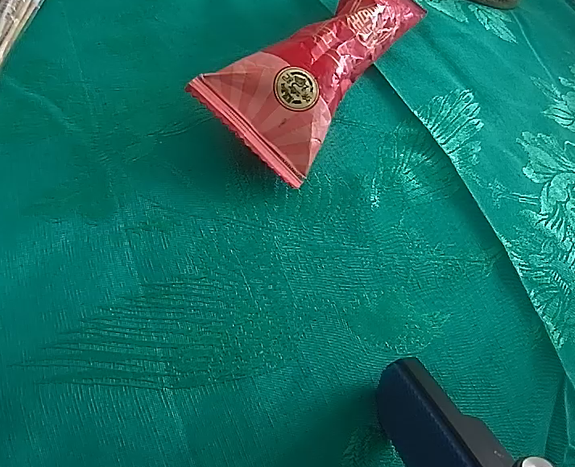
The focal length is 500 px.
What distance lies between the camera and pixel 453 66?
21.0 centimetres

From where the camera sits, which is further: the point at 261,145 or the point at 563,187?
the point at 563,187

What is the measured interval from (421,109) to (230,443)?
140 millimetres

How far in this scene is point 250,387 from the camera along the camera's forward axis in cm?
11.3

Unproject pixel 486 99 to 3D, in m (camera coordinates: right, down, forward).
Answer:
(0.090, -0.056, 0.200)

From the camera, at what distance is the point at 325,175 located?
0.509ft

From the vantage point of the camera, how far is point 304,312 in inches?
4.99

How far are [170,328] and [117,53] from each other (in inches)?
4.45

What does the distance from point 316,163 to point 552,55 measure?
189 millimetres

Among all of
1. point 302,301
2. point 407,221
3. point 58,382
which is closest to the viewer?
point 58,382

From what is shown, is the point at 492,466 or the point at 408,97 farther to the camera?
the point at 408,97

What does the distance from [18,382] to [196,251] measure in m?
0.057

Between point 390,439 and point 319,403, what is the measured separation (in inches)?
0.79

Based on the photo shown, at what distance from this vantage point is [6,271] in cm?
11.4

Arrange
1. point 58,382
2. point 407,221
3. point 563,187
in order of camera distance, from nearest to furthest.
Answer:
1. point 58,382
2. point 407,221
3. point 563,187

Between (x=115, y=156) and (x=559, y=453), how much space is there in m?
0.160

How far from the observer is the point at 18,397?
3.84 inches

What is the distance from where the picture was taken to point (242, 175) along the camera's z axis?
0.148 meters

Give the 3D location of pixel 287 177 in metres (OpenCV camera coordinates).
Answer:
(0.000, -0.016, 0.143)

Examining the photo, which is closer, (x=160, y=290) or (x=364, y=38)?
(x=160, y=290)

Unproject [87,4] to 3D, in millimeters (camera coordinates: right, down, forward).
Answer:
(-84, -103, 190)

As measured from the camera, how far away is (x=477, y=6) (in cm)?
25.8

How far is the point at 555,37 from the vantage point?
262mm
